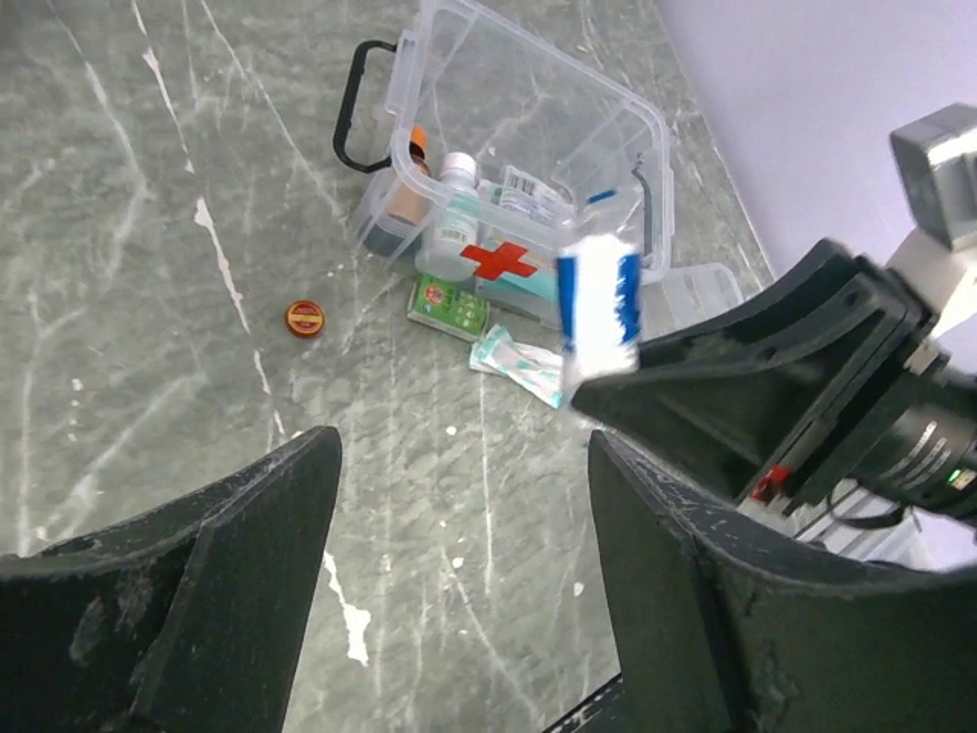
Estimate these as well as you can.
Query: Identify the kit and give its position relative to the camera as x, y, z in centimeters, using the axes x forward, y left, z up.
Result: (55.6, -4.5, 21.6)
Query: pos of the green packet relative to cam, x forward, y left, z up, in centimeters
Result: (45.5, 3.0, 5.1)
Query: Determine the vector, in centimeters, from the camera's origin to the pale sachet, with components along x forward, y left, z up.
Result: (48.6, -2.4, 0.5)
